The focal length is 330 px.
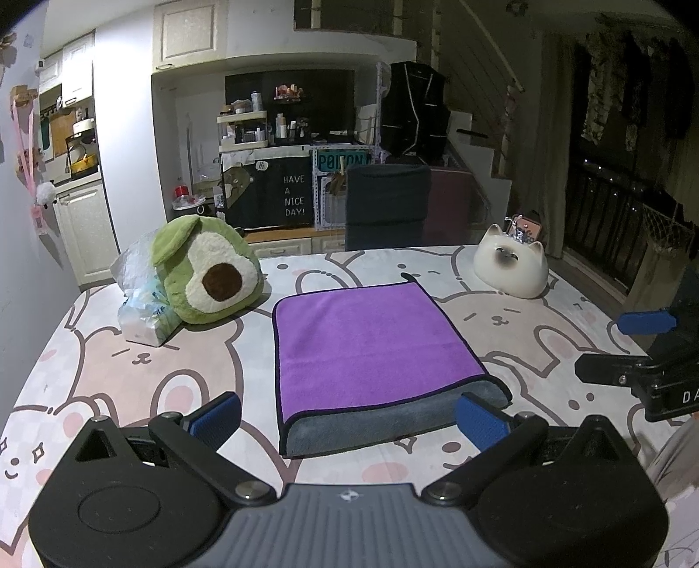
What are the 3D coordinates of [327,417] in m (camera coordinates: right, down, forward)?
(-0.025, 0.115, 0.371)

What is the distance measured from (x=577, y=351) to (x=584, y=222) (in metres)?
2.84

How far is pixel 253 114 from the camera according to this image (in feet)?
5.79

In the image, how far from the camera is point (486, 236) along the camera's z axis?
0.67m

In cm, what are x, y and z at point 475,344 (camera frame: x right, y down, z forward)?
(20.9, 4.1, 50.6)

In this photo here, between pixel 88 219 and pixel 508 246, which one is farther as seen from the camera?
pixel 88 219

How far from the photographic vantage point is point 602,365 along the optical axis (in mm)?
154

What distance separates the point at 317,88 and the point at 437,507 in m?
2.61

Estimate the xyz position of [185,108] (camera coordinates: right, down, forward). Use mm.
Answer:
(-1226, -1585, 1845)

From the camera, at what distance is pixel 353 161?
2020 mm

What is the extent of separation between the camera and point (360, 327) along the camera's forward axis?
53.1 centimetres

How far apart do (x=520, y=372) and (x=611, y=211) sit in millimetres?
2821

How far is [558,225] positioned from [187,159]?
3319 millimetres

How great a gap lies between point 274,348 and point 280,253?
1892 mm

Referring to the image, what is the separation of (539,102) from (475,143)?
1158 mm

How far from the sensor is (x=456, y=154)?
81.54 inches

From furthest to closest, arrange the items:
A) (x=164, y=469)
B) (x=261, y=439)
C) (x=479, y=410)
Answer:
(x=261, y=439)
(x=479, y=410)
(x=164, y=469)

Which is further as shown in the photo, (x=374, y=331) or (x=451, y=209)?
(x=451, y=209)

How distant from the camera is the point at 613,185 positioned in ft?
6.44

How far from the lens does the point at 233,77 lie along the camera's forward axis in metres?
1.78

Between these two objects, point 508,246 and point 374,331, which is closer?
point 374,331

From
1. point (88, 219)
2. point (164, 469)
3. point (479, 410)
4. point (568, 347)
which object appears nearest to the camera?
point (164, 469)

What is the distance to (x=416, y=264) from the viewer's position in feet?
2.40
